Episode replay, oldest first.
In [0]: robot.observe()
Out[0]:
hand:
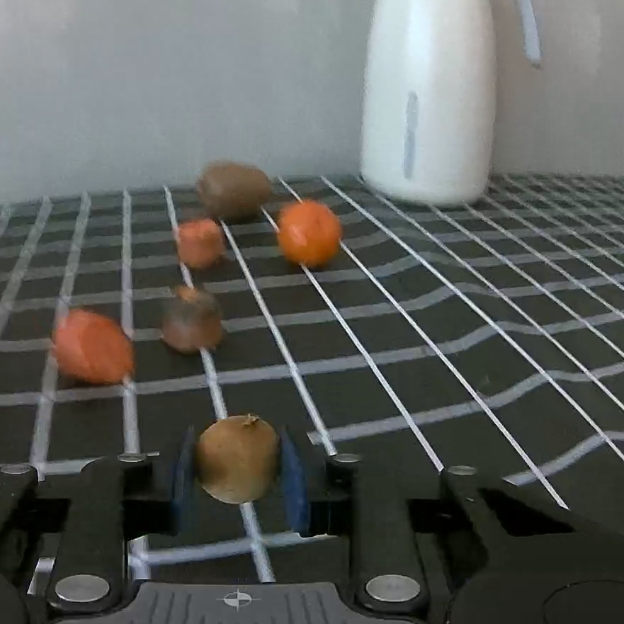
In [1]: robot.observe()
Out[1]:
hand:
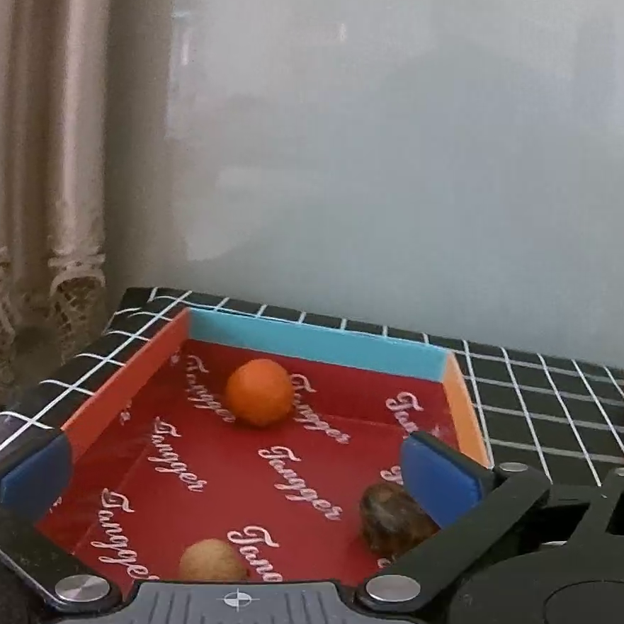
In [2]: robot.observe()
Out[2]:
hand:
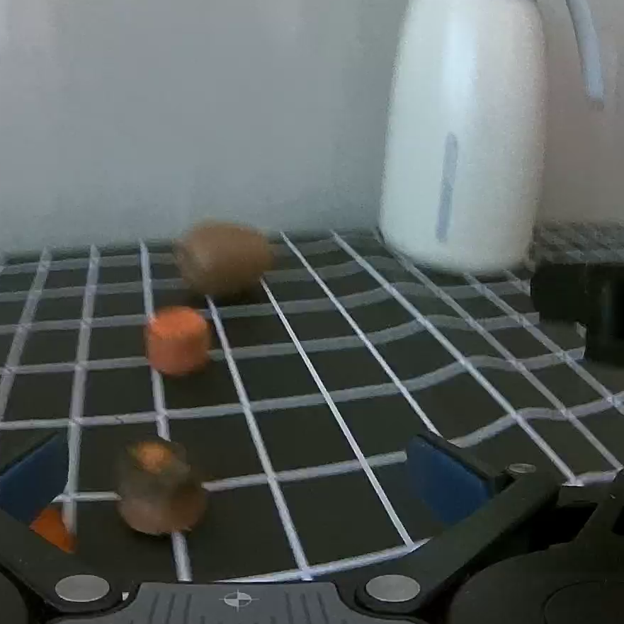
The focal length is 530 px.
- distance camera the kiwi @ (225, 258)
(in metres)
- 0.316 metres, roughly.
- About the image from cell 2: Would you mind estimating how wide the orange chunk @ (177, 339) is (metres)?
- It measures about 0.032 metres.
